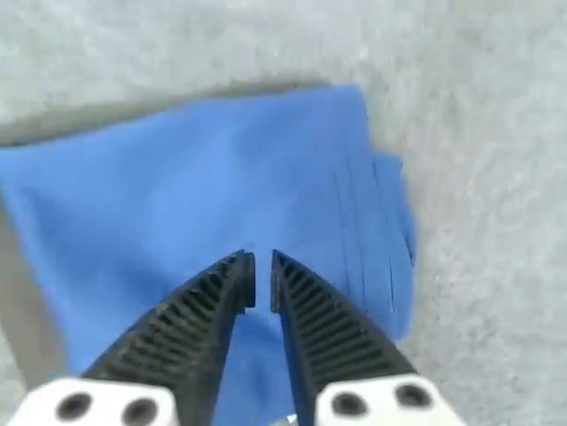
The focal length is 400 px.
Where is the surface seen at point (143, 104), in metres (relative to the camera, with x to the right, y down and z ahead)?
(-0.068, -0.053, 0.196)

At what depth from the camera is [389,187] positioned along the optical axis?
203mm

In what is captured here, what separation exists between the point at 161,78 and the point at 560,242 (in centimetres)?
24.4

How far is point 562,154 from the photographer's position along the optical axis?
0.788 feet

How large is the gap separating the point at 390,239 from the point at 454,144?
0.236ft

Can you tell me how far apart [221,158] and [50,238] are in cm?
8.0

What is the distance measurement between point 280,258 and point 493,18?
195mm

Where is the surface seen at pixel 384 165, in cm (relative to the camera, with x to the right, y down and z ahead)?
(5.1, -2.4, 20.3)

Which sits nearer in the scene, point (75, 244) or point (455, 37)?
point (75, 244)

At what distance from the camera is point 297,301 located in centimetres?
11.0

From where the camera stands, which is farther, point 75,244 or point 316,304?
point 75,244

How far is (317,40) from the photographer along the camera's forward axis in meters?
0.210

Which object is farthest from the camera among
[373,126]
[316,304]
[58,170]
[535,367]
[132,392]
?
[535,367]

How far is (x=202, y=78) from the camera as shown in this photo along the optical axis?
0.658ft

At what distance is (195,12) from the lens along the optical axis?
0.198 metres

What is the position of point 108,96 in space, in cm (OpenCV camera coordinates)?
(-8.4, -5.5, 19.3)

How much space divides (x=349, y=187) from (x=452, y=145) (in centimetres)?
7.4

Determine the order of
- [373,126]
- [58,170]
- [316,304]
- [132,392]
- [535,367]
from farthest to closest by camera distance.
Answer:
[535,367]
[373,126]
[58,170]
[316,304]
[132,392]

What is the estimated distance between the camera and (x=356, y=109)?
0.196 m

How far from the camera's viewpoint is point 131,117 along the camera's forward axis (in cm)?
19.6

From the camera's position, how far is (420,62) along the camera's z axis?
0.220 metres

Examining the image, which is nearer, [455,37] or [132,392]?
[132,392]

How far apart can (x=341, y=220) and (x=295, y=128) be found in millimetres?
49
